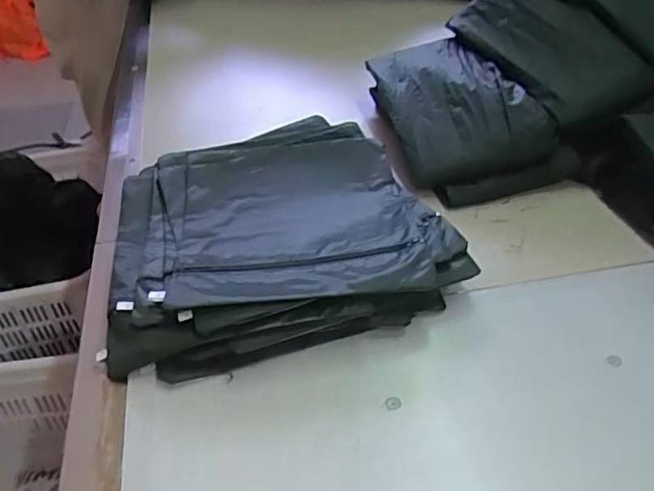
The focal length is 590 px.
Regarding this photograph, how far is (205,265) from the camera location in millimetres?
622

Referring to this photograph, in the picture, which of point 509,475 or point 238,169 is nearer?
point 509,475

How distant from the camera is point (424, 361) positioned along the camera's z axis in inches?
22.30

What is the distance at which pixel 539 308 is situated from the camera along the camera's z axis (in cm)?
60.7

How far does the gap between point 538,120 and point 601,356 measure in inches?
12.91

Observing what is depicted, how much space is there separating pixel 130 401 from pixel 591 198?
1.966 ft

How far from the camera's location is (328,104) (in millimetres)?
1146

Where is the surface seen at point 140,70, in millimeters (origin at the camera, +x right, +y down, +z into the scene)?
(-336, -315, 1061)

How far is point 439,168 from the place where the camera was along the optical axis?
76.7 centimetres

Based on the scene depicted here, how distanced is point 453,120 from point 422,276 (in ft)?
1.003

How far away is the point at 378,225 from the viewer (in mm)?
675

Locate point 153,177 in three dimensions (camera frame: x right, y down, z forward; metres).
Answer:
(-0.229, -0.090, 0.777)

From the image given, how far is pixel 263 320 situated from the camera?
556mm

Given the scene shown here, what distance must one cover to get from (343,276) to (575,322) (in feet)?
0.773

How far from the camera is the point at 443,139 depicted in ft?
2.622

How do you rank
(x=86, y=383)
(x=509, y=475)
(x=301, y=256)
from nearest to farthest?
(x=509, y=475) → (x=86, y=383) → (x=301, y=256)

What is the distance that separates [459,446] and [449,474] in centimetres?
2.9

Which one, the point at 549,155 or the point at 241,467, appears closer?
the point at 241,467

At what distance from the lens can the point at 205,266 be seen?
61.9 cm

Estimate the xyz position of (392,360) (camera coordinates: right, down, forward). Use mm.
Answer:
(63, 111, 572)

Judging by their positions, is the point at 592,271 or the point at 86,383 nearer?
the point at 86,383

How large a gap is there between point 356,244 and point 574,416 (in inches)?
10.71

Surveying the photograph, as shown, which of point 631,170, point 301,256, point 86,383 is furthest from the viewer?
point 631,170
